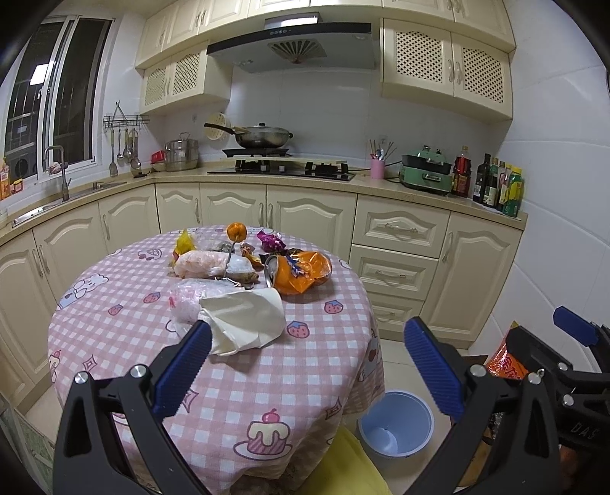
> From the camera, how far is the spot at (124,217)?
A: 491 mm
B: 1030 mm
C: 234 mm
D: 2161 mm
B
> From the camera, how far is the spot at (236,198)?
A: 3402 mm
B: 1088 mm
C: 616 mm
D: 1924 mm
B
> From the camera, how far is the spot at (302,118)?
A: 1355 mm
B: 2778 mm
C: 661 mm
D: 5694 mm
A
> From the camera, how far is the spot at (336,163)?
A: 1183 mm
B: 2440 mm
A
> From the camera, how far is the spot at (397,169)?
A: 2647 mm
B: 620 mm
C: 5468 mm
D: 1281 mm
D
